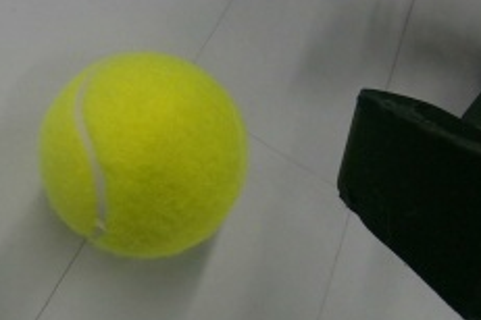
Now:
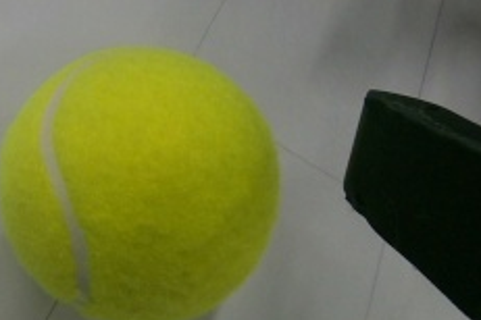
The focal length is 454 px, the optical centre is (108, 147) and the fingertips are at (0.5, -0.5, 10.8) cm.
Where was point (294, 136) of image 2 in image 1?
[272, 133]
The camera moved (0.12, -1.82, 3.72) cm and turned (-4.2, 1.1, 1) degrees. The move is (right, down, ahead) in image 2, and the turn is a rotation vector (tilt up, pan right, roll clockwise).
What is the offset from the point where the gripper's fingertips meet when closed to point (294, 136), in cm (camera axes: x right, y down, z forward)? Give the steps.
Match in image 1: (272, 133)
Lens distortion: small
Corrected for the turn = (272, 133) rotated by (4.2, -1.1, -1) degrees = (262, 97)
Shift in y = 97 - 136 = -39 px
Pixels from centre = 97 - 147 = -50 px
Depth = (focal length * move down - pixels from centre * move ahead) / shift = (454 * (-1.82) - (-50) * 3.72) / (-39) = (-826.28 - (-186)) / (-39) = -640.28 / (-39) = 16.4 cm
Right of the camera = (x - centre x) * depth / focal length = (294 - 108) * 16.4 / 454 = 6.7 cm
Down from the camera = (y - centre y) * depth / focal length = (136 - 147) * 16.4 / 454 = -0.4 cm
Offset = (right, down, depth) - fingertips = (6.7, -0.4, 16.4) - (0.5, -0.5, 10.8) = (6.2, 0.1, 5.6) cm
Is that point where the fingertips would close? no
